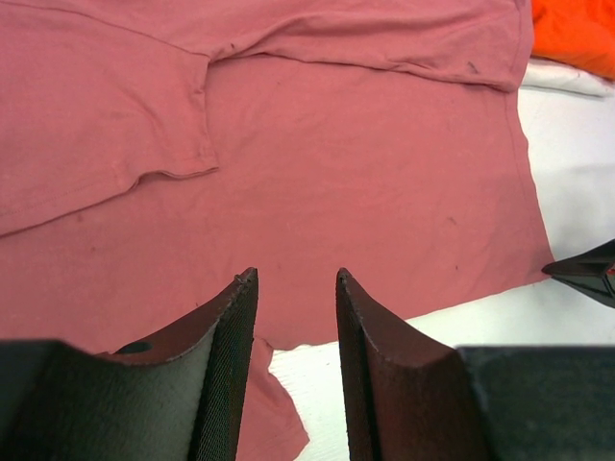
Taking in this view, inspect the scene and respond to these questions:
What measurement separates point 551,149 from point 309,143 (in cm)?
36.0

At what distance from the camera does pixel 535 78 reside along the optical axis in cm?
49.0

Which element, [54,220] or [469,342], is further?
[469,342]

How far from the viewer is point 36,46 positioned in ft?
0.927

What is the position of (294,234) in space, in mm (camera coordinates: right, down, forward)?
(-18, 1, 342)

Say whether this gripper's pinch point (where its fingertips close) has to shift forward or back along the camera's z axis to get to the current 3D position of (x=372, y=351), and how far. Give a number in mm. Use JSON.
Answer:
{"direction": "back", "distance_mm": 72}

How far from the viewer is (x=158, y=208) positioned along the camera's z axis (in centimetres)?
30.0

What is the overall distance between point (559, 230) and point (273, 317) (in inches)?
15.81

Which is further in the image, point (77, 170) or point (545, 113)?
point (545, 113)

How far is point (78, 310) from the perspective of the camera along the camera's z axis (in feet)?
0.876

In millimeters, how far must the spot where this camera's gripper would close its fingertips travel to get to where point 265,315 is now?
179

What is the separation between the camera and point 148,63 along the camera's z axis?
12.22 inches

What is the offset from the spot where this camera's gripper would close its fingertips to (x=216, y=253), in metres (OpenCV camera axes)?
(-0.073, -0.008, 0.164)

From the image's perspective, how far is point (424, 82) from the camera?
433 millimetres

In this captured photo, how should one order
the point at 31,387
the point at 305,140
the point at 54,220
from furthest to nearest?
1. the point at 305,140
2. the point at 54,220
3. the point at 31,387

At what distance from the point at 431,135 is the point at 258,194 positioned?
218 millimetres

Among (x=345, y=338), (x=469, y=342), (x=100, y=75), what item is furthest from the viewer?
(x=469, y=342)

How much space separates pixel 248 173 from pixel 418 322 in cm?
22.3

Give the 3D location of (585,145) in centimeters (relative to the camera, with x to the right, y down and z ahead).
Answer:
(39.5, -12.8, 53.8)

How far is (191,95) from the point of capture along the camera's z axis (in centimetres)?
31.9

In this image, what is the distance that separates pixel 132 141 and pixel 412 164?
276 millimetres

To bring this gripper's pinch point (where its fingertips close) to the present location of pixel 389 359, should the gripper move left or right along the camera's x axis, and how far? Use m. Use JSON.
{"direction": "right", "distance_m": 0.022}

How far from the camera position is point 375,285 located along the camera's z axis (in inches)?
14.41

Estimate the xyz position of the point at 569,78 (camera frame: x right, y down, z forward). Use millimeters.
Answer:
(350, -213, 507)

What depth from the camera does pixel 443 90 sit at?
0.441 m

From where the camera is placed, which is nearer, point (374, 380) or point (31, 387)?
point (31, 387)

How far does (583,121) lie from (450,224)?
1.053 ft
